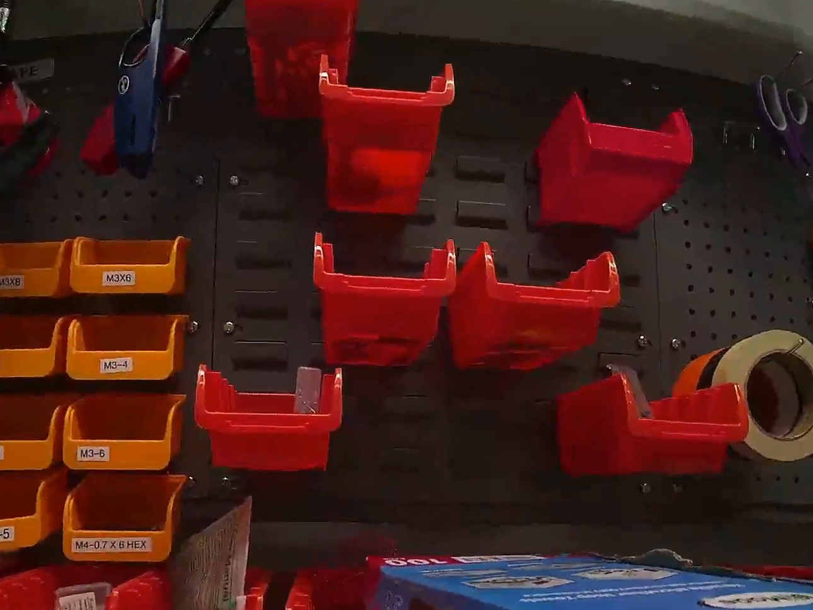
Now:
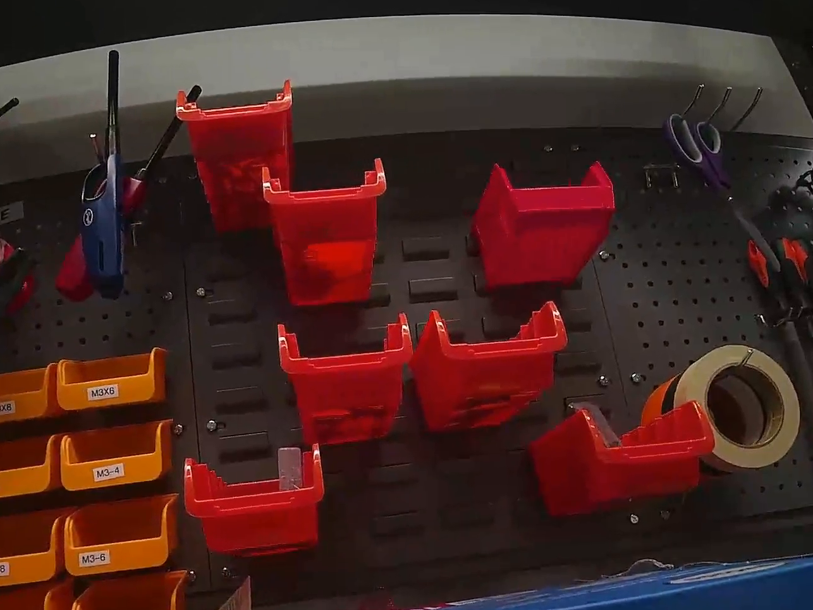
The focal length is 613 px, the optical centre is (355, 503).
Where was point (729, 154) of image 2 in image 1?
[812, 128]
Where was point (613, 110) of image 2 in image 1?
[698, 55]
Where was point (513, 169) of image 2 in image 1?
[588, 100]
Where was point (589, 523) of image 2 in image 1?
[601, 485]
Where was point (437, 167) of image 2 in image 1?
[506, 80]
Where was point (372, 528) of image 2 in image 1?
[380, 458]
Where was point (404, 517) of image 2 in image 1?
[415, 452]
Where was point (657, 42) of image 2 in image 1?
out of view
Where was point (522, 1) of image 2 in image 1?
out of view
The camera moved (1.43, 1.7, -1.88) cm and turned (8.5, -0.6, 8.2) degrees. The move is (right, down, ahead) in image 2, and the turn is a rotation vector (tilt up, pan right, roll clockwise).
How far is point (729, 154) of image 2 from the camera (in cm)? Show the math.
Same point in image 1: (812, 128)
Lens distortion: too large to triangulate
Depth: about 71.7 cm
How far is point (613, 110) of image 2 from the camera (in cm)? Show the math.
Same point in image 1: (698, 55)
Lens distortion: too large to triangulate
Depth: about 84.9 cm
